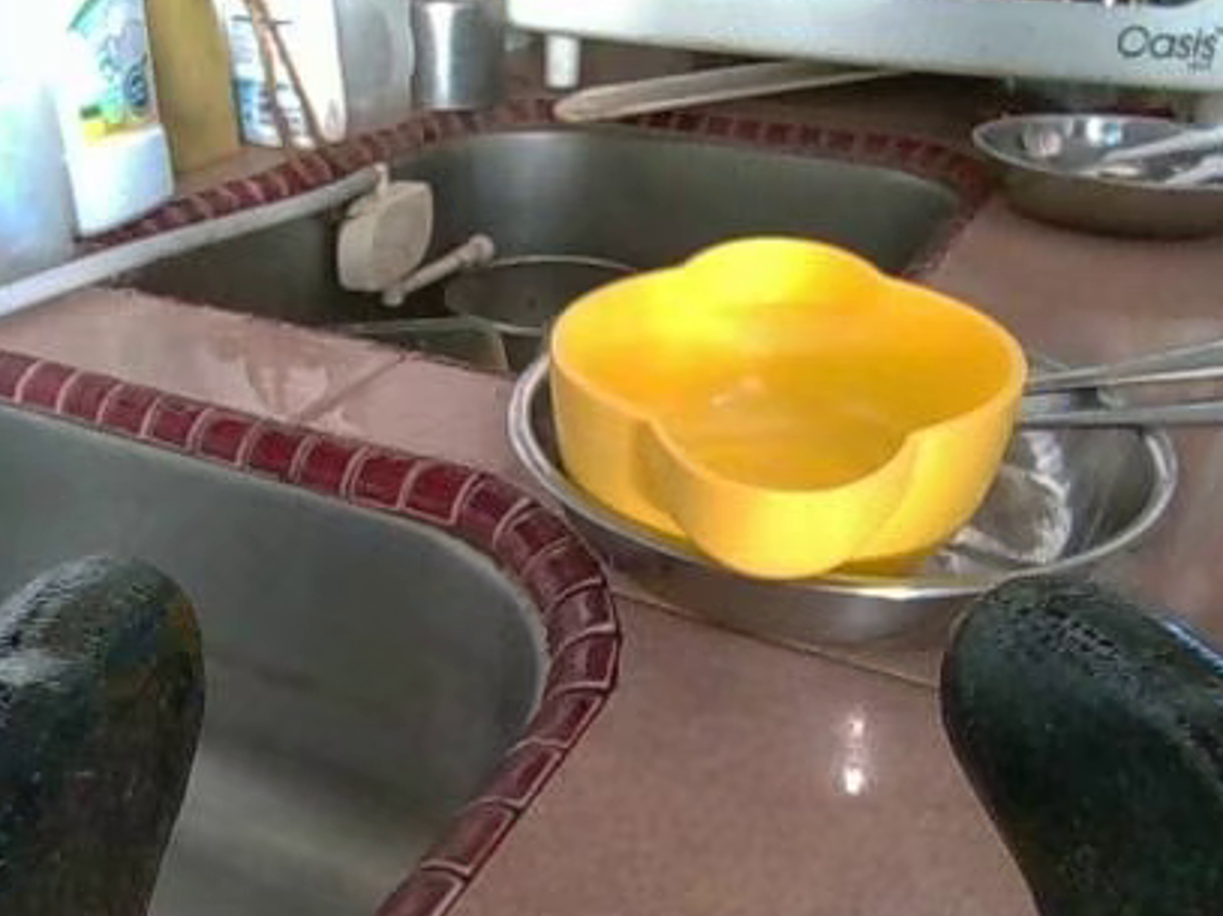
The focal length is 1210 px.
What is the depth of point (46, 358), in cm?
43.0
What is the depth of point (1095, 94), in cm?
66.9
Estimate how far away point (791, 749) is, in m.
0.251
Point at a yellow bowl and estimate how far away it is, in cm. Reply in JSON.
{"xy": [776, 403], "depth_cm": 33.3}
